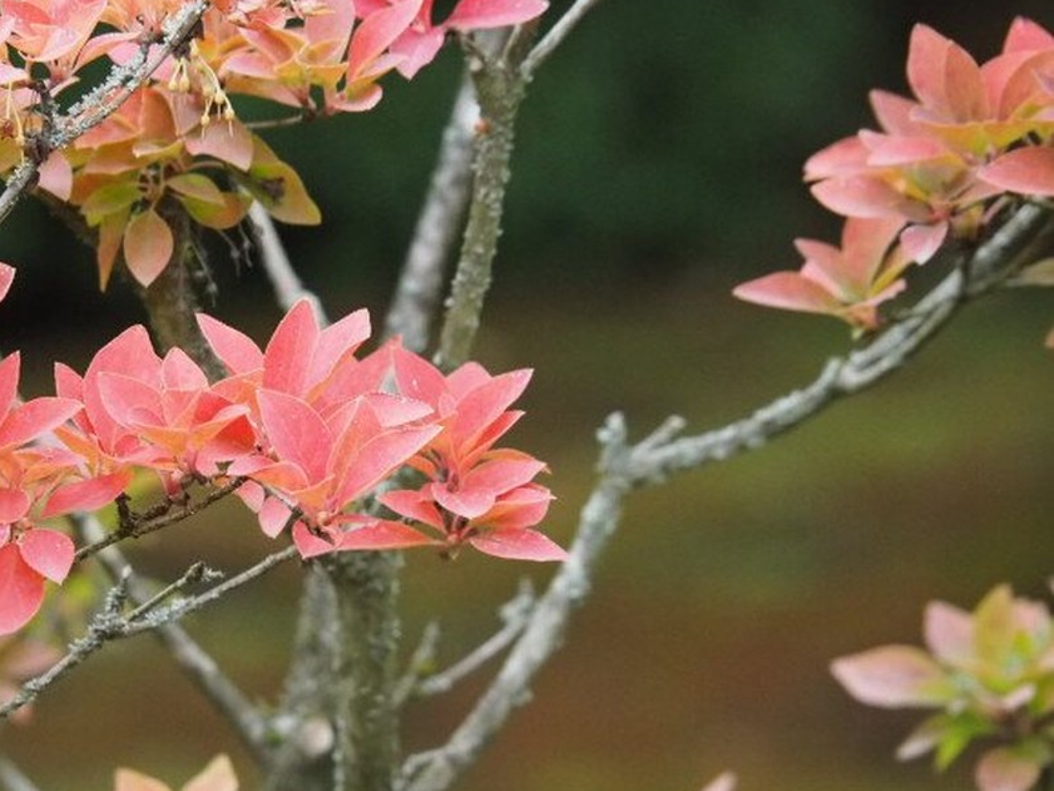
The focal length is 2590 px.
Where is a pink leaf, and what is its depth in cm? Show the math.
Position in the image: (494, 8)
Edges: (442, 24), (544, 1)
Span in pixels = sqrt((544 - 442)**2 + (24 - 1)**2) = 105 px
Physical span ~ 2.9 cm
Distance = focal length * physical span / span in pixels = 2590 * 2.9 / 105 = 71.5 cm
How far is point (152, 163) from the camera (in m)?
0.706
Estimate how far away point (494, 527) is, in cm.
62.0
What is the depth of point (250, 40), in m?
0.674
